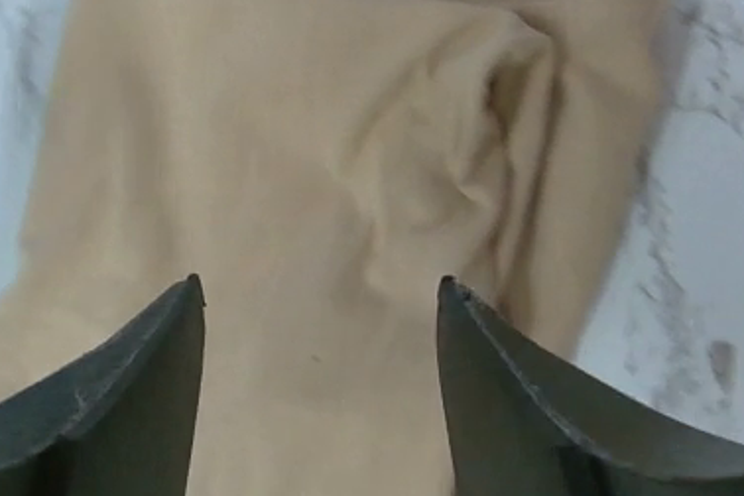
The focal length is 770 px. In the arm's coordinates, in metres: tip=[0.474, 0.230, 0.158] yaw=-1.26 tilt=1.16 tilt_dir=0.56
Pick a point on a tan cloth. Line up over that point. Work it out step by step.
Tan cloth: pixel (317, 132)
Spot straight below the gripper: (520, 333)
Offset right in the image ≈ -0.063 m
Offset up in the image ≈ 0.075 m
Image right, in the arm's axes = (cos(yaw), sin(yaw)) = (cos(-1.26), sin(-1.26)) = (0.306, -0.952)
Image up, in the arm's axes = (-sin(yaw), cos(yaw)) = (0.952, 0.306)
Move = offset right × image right + offset up × image up = -0.063 × (0.306, -0.952) + 0.075 × (0.952, 0.306) = (0.052, 0.083) m
Target = tip + move = (0.474, 0.230) + (0.052, 0.083) = (0.526, 0.313) m
Length of the move = √(0.052² + 0.083²) = 0.098 m
Lined up before the move (within 0.02 m)? 0.098 ≥ 0.02, so no
